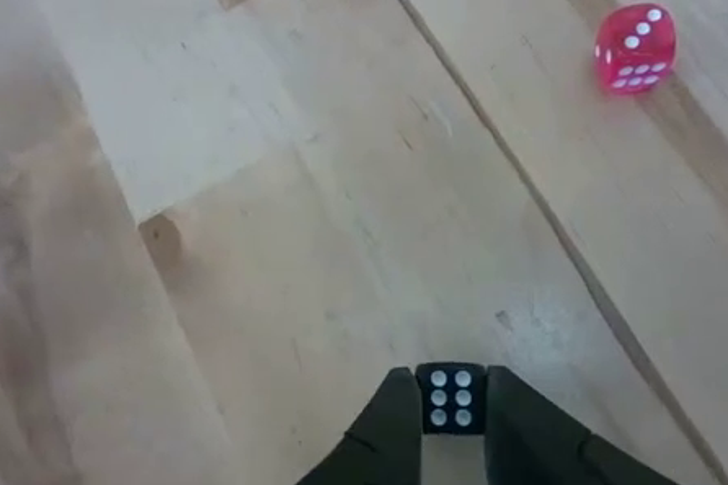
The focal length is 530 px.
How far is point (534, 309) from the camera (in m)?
0.115
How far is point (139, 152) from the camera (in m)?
0.133
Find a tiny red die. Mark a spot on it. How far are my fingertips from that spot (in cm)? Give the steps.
Where the fingertips would meet: pixel (455, 388), depth ≈ 11.0 cm
Tiny red die: pixel (635, 48), depth ≈ 11.4 cm
Ahead = object depth - fingertip depth = 11.4 - 11.0 = 0.4 cm
Right of the fingertips ≈ 4.0 cm
Down from the fingertips ≈ -7.3 cm
Distance = √(ahead² + right² + down²) = √(0.4² + 4.0² + (-7.3)²) = 8.3 cm
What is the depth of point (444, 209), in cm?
12.2
